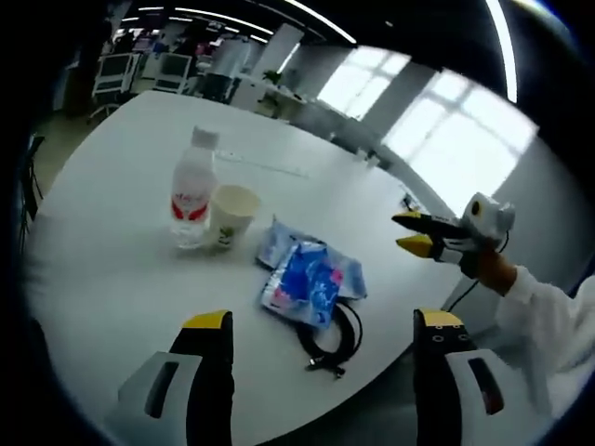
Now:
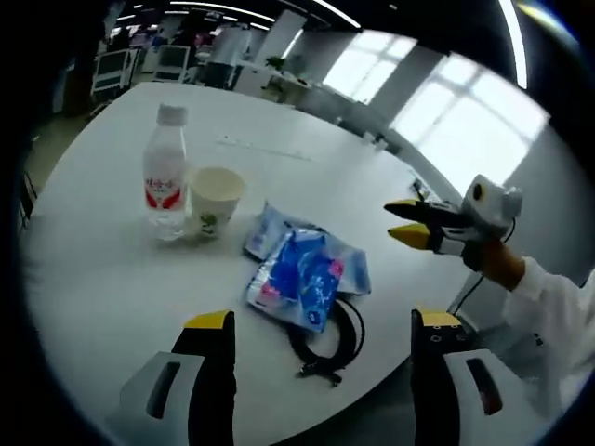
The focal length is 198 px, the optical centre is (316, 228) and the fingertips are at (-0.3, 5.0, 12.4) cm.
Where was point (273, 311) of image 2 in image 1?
[285, 312]
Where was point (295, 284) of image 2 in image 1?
[305, 288]
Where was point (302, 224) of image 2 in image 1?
[306, 237]
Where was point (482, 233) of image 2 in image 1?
[478, 245]
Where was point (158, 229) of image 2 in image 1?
[179, 238]
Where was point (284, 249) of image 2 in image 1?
[291, 259]
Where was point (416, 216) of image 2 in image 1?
[420, 228]
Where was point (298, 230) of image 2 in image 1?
[303, 243]
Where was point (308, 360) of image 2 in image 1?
[315, 355]
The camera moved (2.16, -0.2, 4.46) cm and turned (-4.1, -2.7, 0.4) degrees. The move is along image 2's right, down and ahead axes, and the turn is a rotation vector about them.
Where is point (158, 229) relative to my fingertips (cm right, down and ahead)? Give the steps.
Match in image 1: (179, 238)
Lens distortion: too large to triangulate
Depth by eye: about 19.1 cm
Right of the camera: about -20.0 cm
Down from the camera: about 0.0 cm
From the fingertips = (right, down, depth) - fingertips = (-20.0, 0.0, 19.1) - (-0.3, 5.0, 12.4) = (-19.7, -5.0, 6.7) cm
Would closing now pinch that exact spot? no
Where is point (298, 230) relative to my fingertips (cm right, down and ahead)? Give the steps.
Match in image 1: (303, 243)
Lens distortion: small
With the camera's turn undone = (303, 243) rotated by (4.1, 2.7, -0.4) degrees = (312, 229)
Disparity in x = 312 - 298 = 14 px
Pixels from centre = 312 - 316 = -4 px
Depth = (focal length * move right - pixels from centre * move ahead) / disparity = (198 * 2.16 - (-4) * 4.46) / 14 = (427.68 - (-17.84)) / 14 = 445.52 / 14 = 31.8 cm
Right of the camera = (x - centre x) * depth / focal length = (298 - 316) * 31.8 / 198 = -2.9 cm
Down from the camera = (y - centre y) * depth / focal length = (230 - 228) * 31.8 / 198 = 0.3 cm
From the fingertips = (right, down, depth) - fingertips = (-2.9, 0.3, 31.8) - (-0.3, 5.0, 12.4) = (-2.6, -4.7, 19.4) cm
Would closing now pinch that exact spot? no
